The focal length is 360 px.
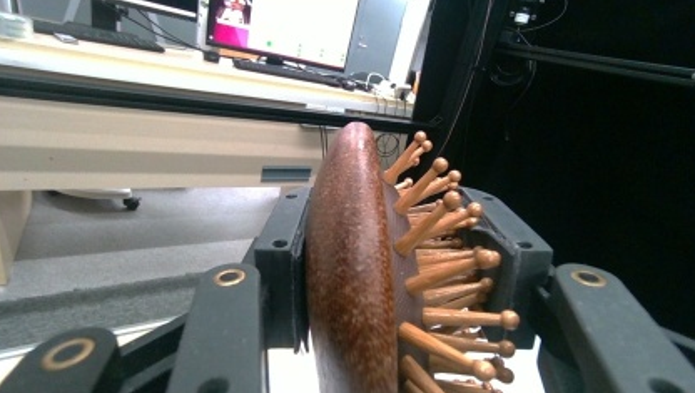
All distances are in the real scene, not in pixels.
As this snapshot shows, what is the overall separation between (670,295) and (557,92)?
0.654 meters

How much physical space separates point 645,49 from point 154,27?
65.10 inches

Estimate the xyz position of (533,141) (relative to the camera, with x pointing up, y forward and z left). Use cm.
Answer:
(19.0, 124.1, -64.3)

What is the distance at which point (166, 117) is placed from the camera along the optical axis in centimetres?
114.4

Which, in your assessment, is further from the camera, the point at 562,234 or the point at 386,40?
the point at 386,40

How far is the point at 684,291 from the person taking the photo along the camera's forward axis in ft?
3.005

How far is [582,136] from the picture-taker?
1.098m

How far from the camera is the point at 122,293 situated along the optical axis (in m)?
1.183

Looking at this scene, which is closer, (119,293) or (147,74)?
(147,74)

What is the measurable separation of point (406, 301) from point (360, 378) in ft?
0.076

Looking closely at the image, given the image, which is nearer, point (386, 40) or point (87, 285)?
point (87, 285)

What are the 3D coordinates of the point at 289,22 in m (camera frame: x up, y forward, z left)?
(0.715, 1.487, 0.237)

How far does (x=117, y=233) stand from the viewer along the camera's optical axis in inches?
57.41

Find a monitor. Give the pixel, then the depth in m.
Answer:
[279, 27], 1.481 m

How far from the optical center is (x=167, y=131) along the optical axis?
3.830ft

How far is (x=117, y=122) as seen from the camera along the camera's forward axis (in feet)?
3.572

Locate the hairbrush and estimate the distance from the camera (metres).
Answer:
[355, 271], 0.071 metres

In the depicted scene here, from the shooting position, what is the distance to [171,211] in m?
1.691

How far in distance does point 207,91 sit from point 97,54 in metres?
0.294
